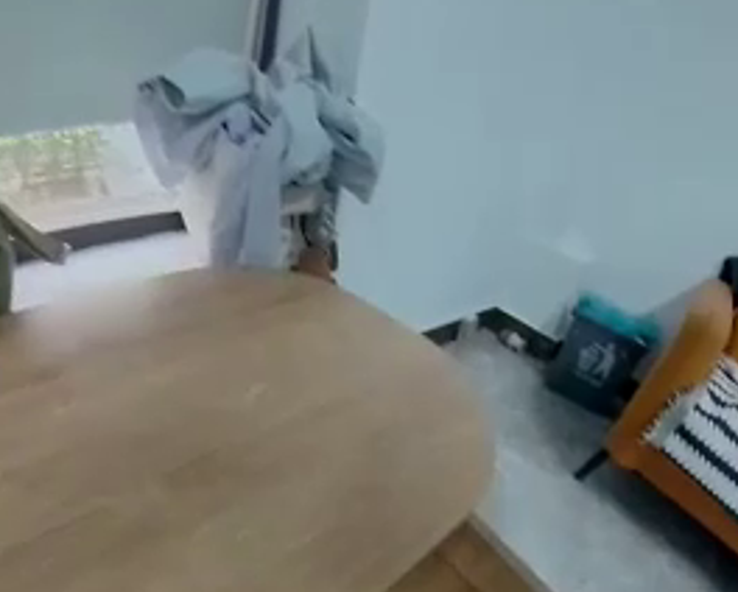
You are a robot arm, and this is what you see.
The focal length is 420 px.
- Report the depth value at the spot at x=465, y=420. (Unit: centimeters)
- Estimated at 41.1 centimeters.
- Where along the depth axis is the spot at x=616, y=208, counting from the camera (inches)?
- 54.4 inches.
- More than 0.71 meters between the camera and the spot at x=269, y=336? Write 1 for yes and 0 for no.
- 0
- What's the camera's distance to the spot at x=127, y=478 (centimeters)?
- Around 25.7 centimeters.
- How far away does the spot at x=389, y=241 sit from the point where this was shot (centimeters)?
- That's 101.4 centimeters.
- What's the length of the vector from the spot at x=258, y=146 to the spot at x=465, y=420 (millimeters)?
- ~443 millimeters
